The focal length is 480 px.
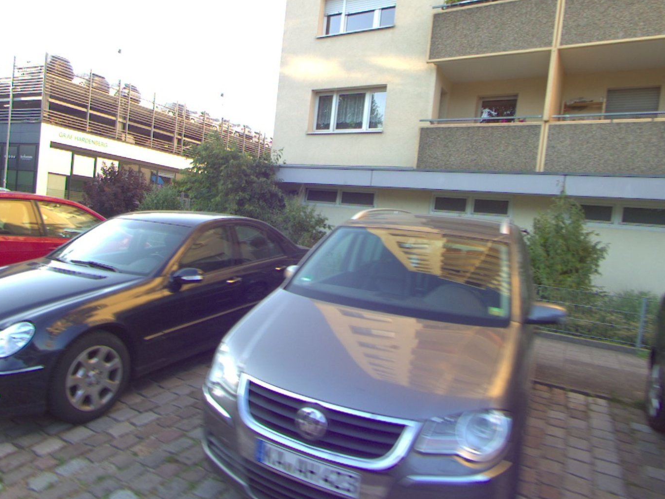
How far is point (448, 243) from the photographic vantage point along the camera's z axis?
355 centimetres

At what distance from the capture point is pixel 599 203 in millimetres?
11072

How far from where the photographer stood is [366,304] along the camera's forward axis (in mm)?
3044

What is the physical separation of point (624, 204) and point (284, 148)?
894cm

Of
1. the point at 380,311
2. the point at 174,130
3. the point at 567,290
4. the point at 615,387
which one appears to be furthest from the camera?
the point at 174,130

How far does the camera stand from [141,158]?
1337 inches

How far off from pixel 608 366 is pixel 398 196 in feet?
25.2

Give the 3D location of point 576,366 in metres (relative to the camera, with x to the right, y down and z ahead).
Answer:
(2.88, 1.33, 6.02)

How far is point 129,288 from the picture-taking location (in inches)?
141

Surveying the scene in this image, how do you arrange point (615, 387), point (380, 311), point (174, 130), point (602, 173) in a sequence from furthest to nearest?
point (174, 130)
point (602, 173)
point (615, 387)
point (380, 311)

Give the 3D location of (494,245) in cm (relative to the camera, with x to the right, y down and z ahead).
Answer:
(114, -2, 356)

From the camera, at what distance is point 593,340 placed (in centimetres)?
761

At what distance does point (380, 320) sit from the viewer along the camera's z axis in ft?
9.26

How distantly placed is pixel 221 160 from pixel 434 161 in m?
5.93

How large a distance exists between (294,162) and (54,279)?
11.5m

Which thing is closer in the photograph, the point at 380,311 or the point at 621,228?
the point at 380,311

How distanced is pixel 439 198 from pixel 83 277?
1029cm

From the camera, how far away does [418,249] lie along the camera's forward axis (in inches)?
143

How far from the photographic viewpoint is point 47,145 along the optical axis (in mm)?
27860

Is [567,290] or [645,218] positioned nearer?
[567,290]

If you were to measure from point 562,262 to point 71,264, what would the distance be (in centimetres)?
735

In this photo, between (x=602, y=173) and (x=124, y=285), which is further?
(x=602, y=173)

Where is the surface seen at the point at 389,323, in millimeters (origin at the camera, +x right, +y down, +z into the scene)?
(322, 409, 2810)
